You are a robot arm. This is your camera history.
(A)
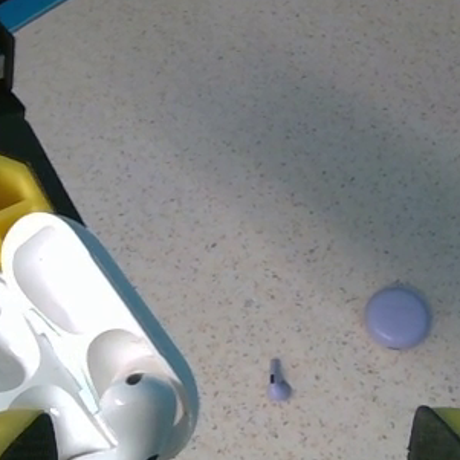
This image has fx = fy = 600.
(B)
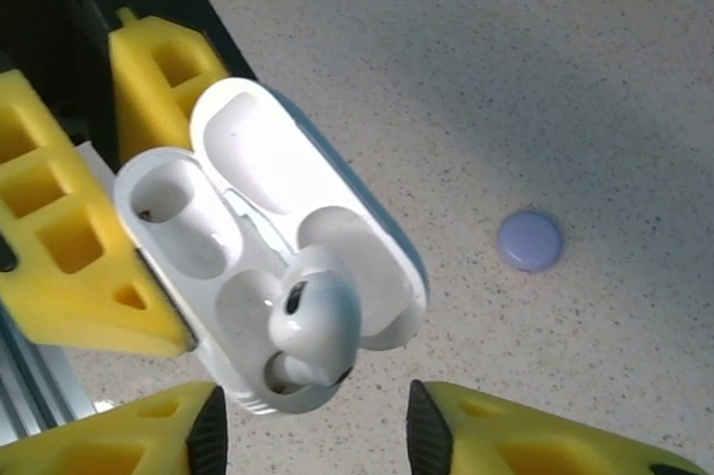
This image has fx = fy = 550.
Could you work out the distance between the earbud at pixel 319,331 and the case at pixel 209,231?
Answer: About 0.038 m apart.
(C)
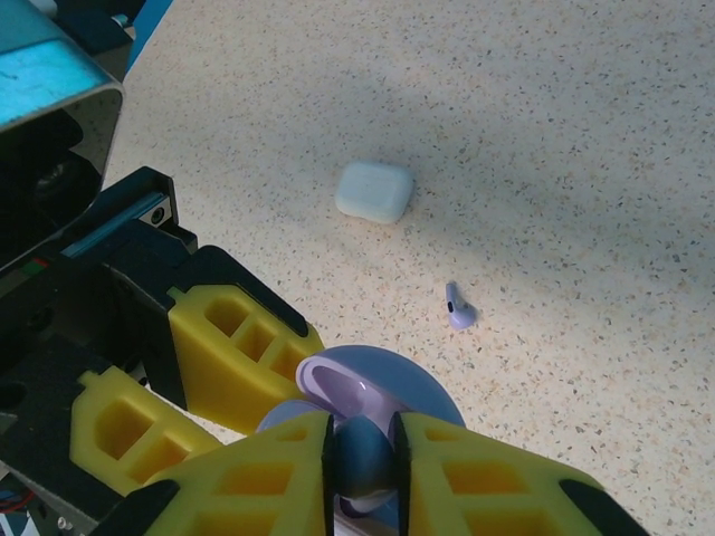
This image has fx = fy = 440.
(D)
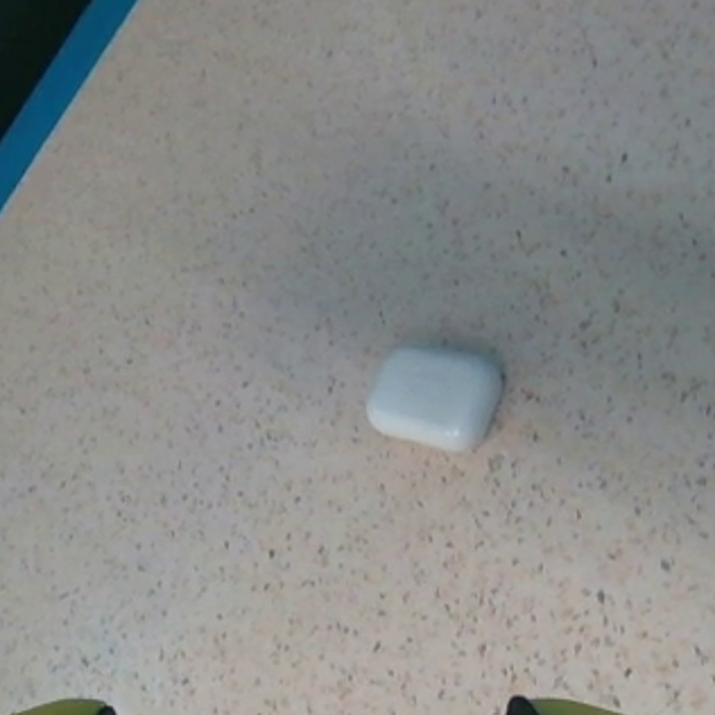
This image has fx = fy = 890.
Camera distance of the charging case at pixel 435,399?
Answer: 0.389 m from the camera.
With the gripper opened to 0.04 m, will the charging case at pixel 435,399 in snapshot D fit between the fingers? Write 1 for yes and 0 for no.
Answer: 0
